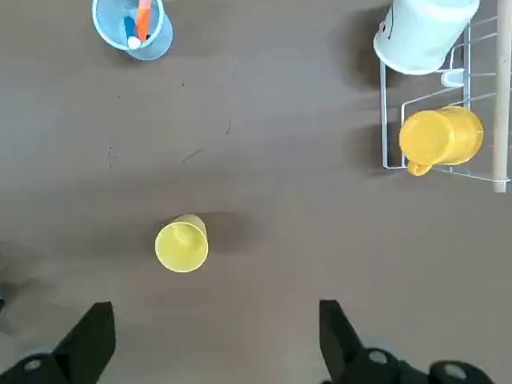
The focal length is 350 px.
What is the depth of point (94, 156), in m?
0.566
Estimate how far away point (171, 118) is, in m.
0.555
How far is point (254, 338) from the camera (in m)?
0.619
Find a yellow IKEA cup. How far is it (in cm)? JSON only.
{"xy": [444, 136], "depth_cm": 39.9}
